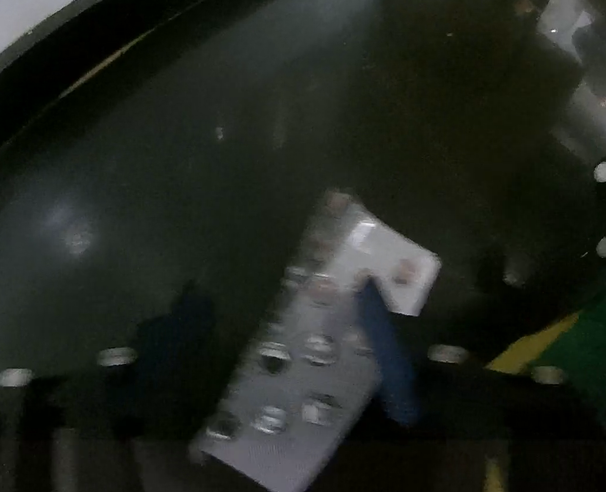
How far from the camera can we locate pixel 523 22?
23.3cm

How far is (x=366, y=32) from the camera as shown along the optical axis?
19.2 cm

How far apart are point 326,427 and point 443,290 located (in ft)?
0.225

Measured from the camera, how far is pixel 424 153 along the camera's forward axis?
0.526 ft

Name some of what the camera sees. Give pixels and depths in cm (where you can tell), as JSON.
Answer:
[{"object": "black counter", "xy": [217, 109], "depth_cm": 15.9}, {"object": "pill pack", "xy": [312, 368], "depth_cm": 11.7}, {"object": "sponge", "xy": [589, 344]}]

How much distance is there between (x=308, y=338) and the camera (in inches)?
4.79

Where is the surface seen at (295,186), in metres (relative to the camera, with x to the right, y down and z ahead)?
(-0.003, -0.025, 0.147)

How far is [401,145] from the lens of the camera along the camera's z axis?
161 mm

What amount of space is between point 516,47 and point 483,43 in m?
0.038

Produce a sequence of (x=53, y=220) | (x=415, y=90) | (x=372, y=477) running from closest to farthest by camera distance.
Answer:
(x=372, y=477) < (x=53, y=220) < (x=415, y=90)

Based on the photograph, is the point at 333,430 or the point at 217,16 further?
the point at 217,16

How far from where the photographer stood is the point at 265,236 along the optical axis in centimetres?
13.8

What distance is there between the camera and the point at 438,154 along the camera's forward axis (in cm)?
16.1

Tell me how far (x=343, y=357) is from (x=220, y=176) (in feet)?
0.285

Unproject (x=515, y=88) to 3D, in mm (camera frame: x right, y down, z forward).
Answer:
(141, -96, 190)

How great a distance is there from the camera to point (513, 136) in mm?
173

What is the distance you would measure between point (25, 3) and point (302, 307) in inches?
7.79
